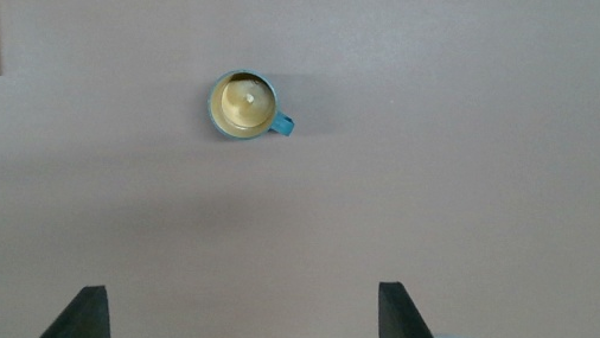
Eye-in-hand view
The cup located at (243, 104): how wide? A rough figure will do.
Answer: 9 centimeters
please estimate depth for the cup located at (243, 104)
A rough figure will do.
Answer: 63 centimeters
